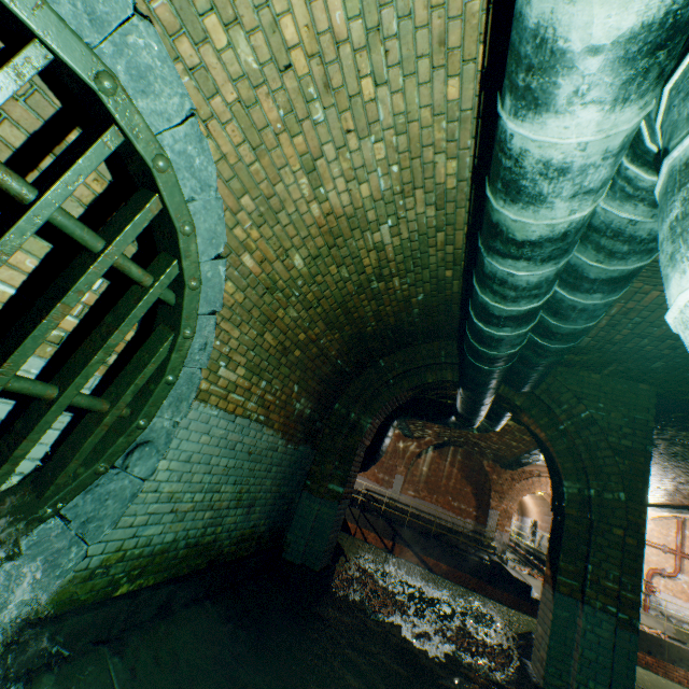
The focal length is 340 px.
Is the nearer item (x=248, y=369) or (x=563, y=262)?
(x=563, y=262)

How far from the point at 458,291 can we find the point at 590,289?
6.23 feet

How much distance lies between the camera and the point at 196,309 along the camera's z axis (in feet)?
6.79

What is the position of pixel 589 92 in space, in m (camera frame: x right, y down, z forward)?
(0.92, -0.95, 1.29)

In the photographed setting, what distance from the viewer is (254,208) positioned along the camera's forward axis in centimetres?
270

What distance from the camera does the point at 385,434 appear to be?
8.91m

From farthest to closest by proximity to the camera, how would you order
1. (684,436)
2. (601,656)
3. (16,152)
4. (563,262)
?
(684,436), (601,656), (563,262), (16,152)

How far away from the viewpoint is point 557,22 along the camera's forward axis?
1.17 m

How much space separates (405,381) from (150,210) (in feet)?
17.0

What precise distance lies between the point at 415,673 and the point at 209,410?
472cm

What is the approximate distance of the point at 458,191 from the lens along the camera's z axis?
3094mm

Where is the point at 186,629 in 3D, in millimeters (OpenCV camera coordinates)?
(-1482, 2675, 3236)

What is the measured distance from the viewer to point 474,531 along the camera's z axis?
1769 cm

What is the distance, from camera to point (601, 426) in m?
5.18

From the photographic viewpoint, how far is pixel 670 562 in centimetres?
1538

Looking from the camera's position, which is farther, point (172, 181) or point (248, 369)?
point (248, 369)

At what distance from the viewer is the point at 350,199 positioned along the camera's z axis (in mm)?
3066

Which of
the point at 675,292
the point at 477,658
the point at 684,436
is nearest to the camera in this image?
the point at 675,292

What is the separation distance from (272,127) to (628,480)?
20.2 feet

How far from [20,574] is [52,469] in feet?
1.75

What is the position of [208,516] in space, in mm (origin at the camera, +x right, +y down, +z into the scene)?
(-1462, 1843, 3697)

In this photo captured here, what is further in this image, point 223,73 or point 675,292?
point 223,73

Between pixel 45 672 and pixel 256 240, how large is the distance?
3271 mm
